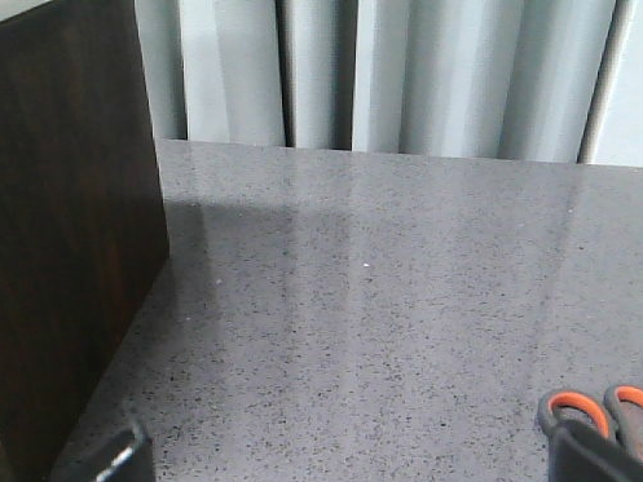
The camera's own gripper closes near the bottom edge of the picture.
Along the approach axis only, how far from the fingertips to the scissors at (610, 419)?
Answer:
approx. 0.218 meters
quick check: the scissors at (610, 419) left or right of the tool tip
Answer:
right
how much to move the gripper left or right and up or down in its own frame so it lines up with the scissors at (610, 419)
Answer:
right: 0.150 meters, then down: 0.124 meters
